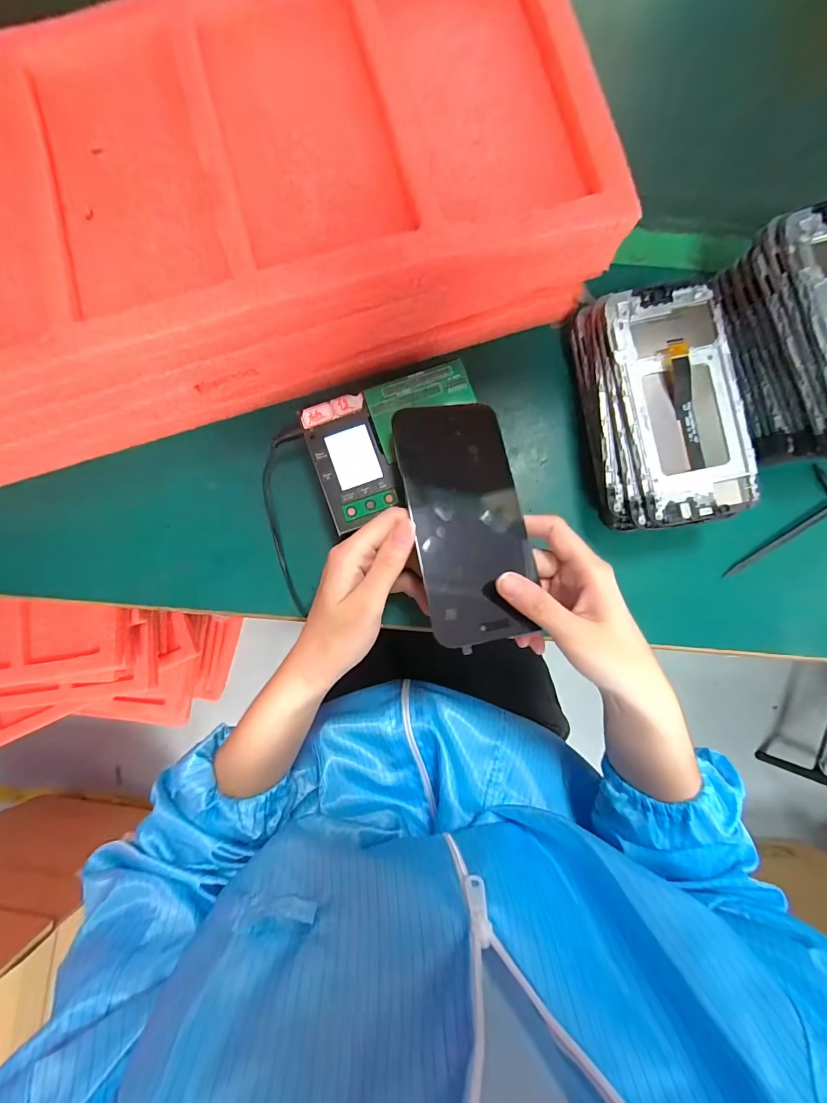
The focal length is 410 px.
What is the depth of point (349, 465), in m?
0.29
